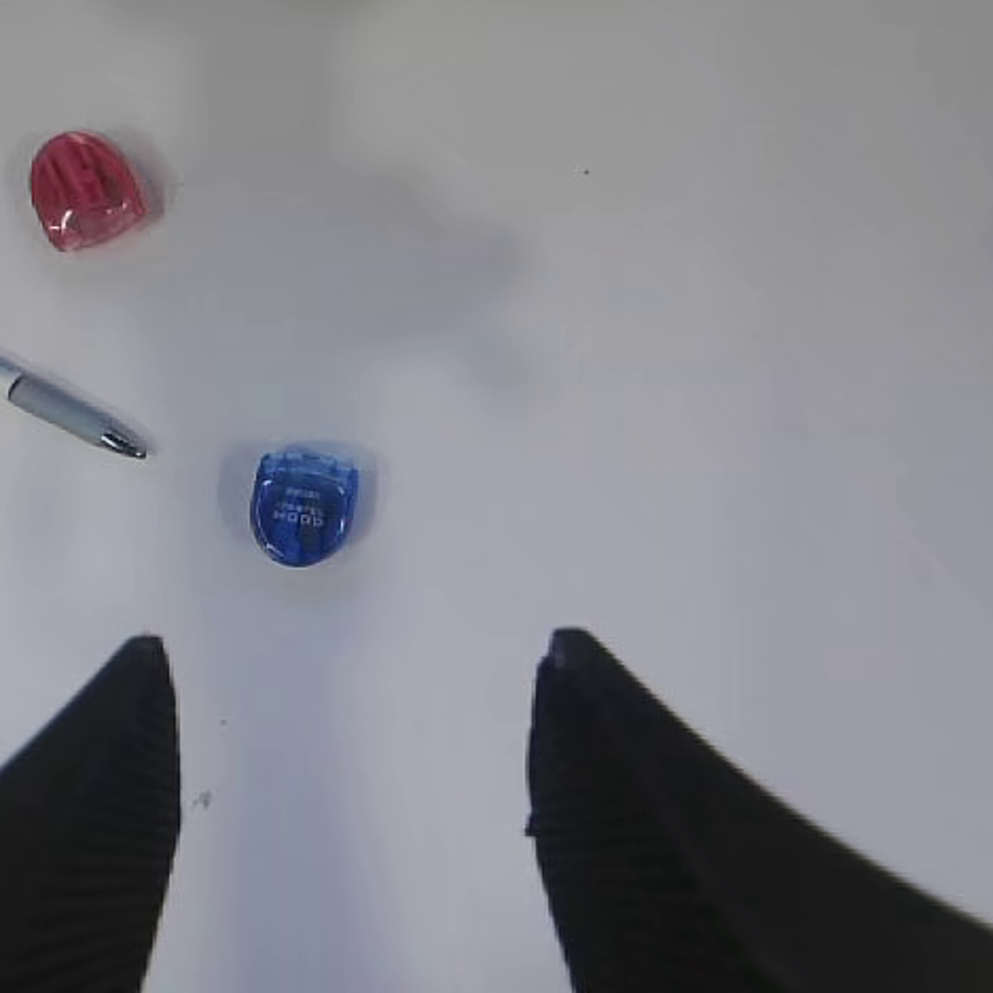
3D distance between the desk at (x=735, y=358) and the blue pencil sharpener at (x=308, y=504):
16.4 centimetres
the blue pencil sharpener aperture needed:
4.1 centimetres
